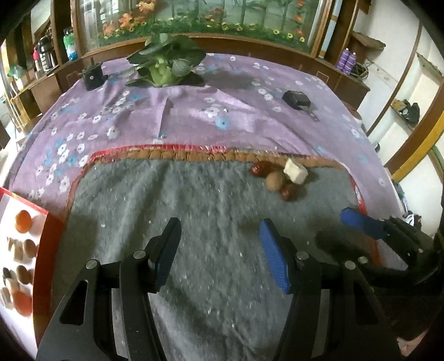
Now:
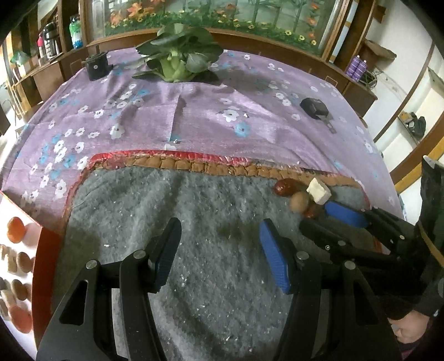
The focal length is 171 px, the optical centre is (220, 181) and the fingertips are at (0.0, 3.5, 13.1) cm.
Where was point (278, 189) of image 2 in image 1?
[253, 170]
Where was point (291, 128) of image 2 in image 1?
[269, 118]
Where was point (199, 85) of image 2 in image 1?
[185, 87]
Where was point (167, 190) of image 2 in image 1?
[154, 176]
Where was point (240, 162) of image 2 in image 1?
[219, 149]
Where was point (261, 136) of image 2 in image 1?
[240, 127]
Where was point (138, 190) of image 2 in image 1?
[131, 178]
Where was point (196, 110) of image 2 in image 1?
[182, 109]
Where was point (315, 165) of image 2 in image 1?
[294, 150]
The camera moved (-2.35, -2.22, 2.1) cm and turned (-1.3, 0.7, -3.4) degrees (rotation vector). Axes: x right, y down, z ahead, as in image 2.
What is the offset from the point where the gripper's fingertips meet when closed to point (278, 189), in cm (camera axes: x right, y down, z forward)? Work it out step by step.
Same point in image 1: (253, 170)
Lens distortion: too large to triangulate
Depth ≈ 16.9 cm
Right of the camera ≈ 6.0 cm
Down from the camera ≈ 0.8 cm
Offset = (right, down, depth) - fingertips = (6.0, 0.8, 16.9) - (0.0, 3.5, 13.1) = (6.0, -2.7, 3.8) cm
Between the fingers? no
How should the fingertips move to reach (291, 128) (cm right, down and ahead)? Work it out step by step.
Same point in image 1: (269, 118)
Lens distortion: too large to triangulate
Depth ≈ 21.6 cm
Right of the camera ≈ 9.9 cm
Down from the camera ≈ -7.4 cm
Offset = (right, down, depth) - fingertips = (9.9, -7.4, 21.6) - (0.0, 3.5, 13.1) = (9.9, -10.9, 8.5) cm
Between the fingers? no
